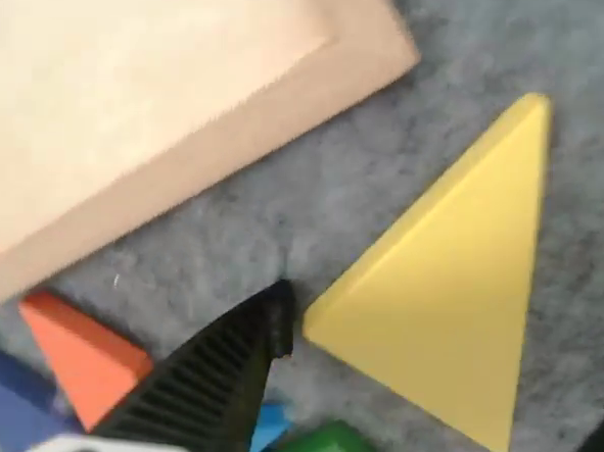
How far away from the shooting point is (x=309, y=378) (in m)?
0.128

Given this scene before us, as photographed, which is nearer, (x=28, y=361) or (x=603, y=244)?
(x=603, y=244)

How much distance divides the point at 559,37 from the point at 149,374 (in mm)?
97

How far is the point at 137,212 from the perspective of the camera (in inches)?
3.77

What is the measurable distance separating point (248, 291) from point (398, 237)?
0.130 feet

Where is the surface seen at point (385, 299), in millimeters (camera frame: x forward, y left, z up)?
(107, -20, -17)

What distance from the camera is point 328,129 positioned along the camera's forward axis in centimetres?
9.3

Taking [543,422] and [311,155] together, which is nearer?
[311,155]

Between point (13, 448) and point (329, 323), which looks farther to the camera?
point (13, 448)

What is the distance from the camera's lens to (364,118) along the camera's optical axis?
9.1 cm

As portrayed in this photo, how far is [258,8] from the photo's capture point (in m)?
0.082

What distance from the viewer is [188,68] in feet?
0.290

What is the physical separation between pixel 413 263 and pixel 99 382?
90mm

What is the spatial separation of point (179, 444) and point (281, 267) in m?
0.045

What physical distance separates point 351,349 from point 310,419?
0.035m

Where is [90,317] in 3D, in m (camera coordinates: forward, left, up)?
(0.128, 0.057, -0.025)

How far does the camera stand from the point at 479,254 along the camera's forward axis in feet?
0.320

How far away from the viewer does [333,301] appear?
4.34 inches

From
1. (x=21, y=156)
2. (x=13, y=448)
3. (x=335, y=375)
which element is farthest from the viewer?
(x=13, y=448)

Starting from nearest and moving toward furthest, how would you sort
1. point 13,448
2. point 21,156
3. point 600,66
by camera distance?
point 600,66
point 21,156
point 13,448

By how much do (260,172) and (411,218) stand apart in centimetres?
3.4

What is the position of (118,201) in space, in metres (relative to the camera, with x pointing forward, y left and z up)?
(0.095, 0.037, 0.005)

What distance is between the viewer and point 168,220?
109mm
